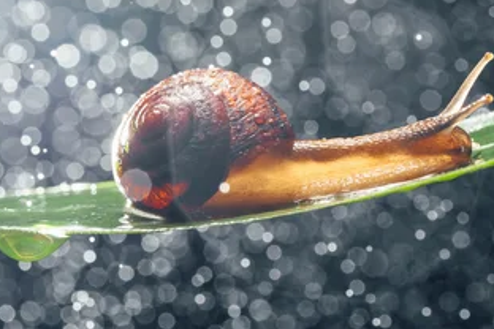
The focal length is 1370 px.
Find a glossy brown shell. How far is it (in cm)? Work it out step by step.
Pixel: (193, 138)
Endpoints: (117, 181), (269, 95)
Size in pixels = sqrt((269 - 117)^2 + (181 - 95)^2) = 175 px
Actual size ≈ 1.9 cm
Depth = focal length * actual size / size in pixels = 1370 * 1.9 / 175 = 14.9 cm
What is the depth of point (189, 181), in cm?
14.5
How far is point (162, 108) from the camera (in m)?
0.147
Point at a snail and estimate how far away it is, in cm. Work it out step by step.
Pixel: (262, 149)
Endpoints: (113, 152), (471, 143)
Size in pixels = sqrt((471 - 113)^2 + (152 - 143)^2) = 358 px
Actual size ≈ 3.9 cm
Depth = focal length * actual size / size in pixels = 1370 * 3.9 / 358 = 14.9 cm
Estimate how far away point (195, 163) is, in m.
0.146
